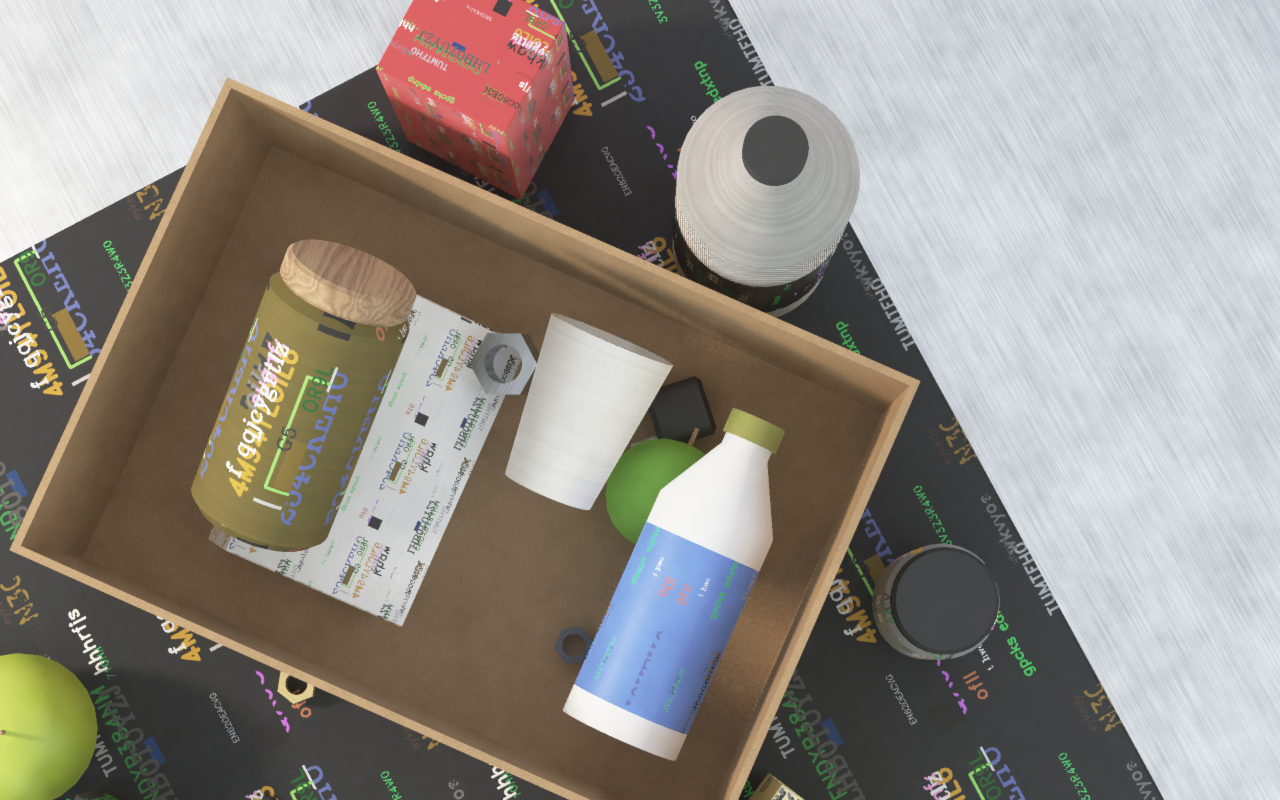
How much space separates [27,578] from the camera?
1.653m

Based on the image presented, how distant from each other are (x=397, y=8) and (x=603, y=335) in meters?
0.988

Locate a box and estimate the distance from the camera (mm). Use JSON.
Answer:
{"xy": [480, 85], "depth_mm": 1469}

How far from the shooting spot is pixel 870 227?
250.1 centimetres

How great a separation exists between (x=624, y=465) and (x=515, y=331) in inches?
4.38

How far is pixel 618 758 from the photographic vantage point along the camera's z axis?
1641 millimetres

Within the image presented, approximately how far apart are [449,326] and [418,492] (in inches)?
3.53

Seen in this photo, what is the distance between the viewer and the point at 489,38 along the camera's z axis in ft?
4.825

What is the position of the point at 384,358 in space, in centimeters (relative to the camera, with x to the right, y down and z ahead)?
(-12.6, -2.0, 147.6)

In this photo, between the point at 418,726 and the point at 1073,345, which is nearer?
the point at 418,726

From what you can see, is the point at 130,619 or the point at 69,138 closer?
the point at 130,619

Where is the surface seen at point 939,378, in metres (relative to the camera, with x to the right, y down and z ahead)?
(0.249, -0.018, 2.490)

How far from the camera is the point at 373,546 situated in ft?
5.185

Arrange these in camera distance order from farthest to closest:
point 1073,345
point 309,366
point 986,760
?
point 1073,345, point 986,760, point 309,366

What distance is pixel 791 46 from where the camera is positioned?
8.250 ft

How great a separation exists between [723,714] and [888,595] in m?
0.137

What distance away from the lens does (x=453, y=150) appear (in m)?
1.615

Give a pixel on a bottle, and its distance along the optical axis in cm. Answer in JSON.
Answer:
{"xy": [763, 196], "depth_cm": 138.7}

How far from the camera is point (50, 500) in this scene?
150.7 centimetres
